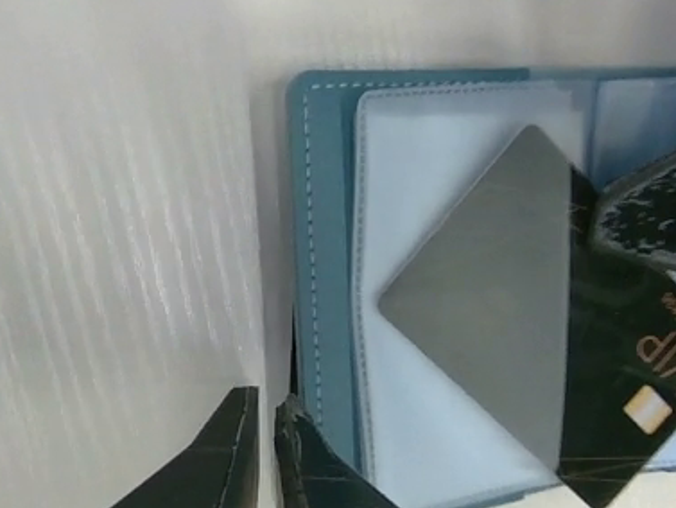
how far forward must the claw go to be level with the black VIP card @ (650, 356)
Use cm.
2.2

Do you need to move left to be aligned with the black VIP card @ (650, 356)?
no

